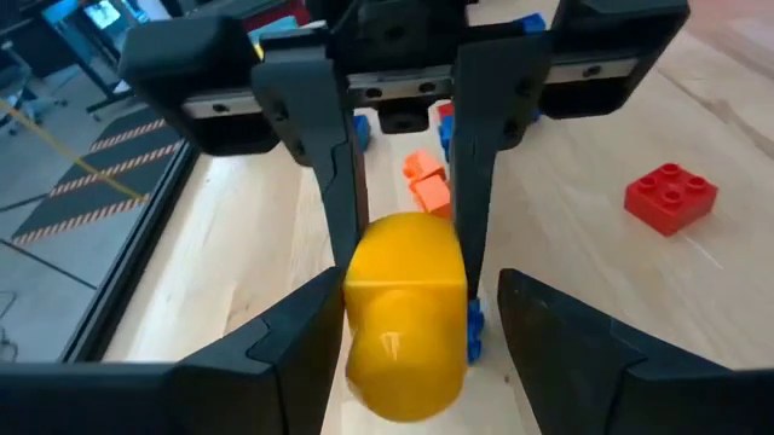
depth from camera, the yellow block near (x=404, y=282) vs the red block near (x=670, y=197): closer
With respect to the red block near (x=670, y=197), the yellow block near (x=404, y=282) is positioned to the left in the frame.
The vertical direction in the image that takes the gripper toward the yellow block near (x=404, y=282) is up.
